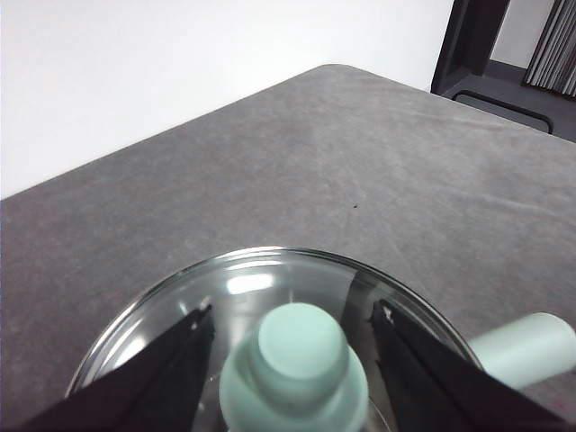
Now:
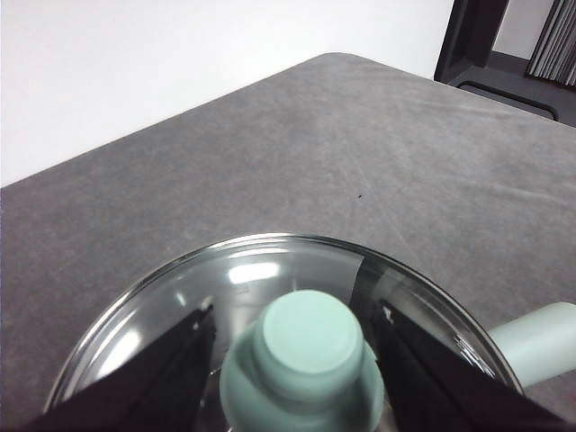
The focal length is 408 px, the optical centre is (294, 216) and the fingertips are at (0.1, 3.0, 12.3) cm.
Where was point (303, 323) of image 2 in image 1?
[296, 336]
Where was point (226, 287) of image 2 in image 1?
[225, 297]
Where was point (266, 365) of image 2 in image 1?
[261, 371]
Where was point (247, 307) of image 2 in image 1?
[244, 316]
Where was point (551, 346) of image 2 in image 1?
[530, 355]
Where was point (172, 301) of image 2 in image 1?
[175, 310]
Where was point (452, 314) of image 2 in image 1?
[436, 326]
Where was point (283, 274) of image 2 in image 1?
[279, 285]
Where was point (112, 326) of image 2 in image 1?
[120, 334]
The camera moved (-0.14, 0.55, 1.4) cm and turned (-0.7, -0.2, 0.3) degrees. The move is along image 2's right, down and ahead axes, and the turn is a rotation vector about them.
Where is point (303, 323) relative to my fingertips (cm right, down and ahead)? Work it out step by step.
Same point in image 1: (296, 336)
Lens distortion: small
With the camera's turn undone = (296, 336) rotated by (0.7, 0.2, -0.3) degrees = (298, 331)
Shift in y = 331 - 323 = 8 px, too small to triangulate
Estimated depth: about 11.0 cm
Right of the camera = (x - centre x) * depth / focal length = (303 - 294) * 11.0 / 408 = 0.2 cm
Down from the camera = (y - centre y) * depth / focal length = (323 - 216) * 11.0 / 408 = 2.9 cm
Offset = (right, down, depth) - fingertips = (0.2, 2.9, 11.0) - (0.1, 3.0, 12.3) = (0.1, -0.1, -1.3) cm
Would closing now pinch that exact spot? yes
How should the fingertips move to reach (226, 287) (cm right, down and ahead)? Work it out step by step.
Same point in image 1: (225, 297)
Lens distortion: small
With the camera's turn undone = (225, 297) rotated by (0.7, 0.2, -0.3) degrees = (227, 292)
Shift in y = 292 - 287 = 5 px, too small to triangulate
Estimated depth: about 18.5 cm
Right of the camera = (x - centre x) * depth / focal length = (226 - 294) * 18.5 / 408 = -3.1 cm
Down from the camera = (y - centre y) * depth / focal length = (287 - 216) * 18.5 / 408 = 3.2 cm
Offset = (right, down, depth) - fingertips = (-3.1, 3.2, 18.5) - (0.1, 3.0, 12.3) = (-3.2, 0.2, 6.2) cm
Would closing now pinch that exact spot? no
